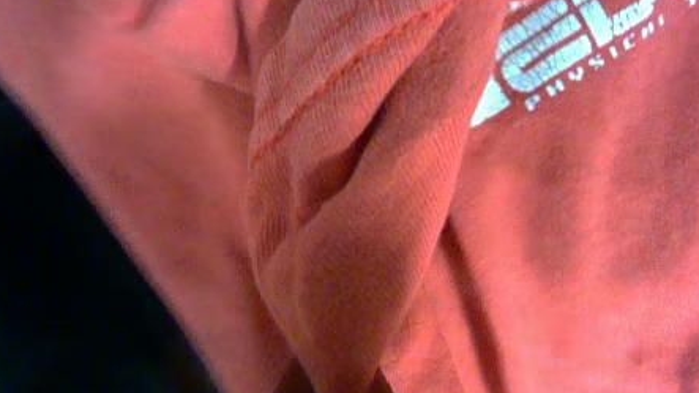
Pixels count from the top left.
Answer this for the image: the point at <125, 256> closer to the camera than the point at <409, 21>?
Answer:
No.
How much distance separates the camera from the point at <404, 5> (centimetres)?
Answer:
8.2 cm.
Find the distance between the point at <693, 82> and the point at <404, 5>. Answer in centimetres.
Answer:
7.1 cm.
Where along the depth axis is the point at <112, 276>, counting from the camera (centimetres)?
Answer:
11.1 cm.
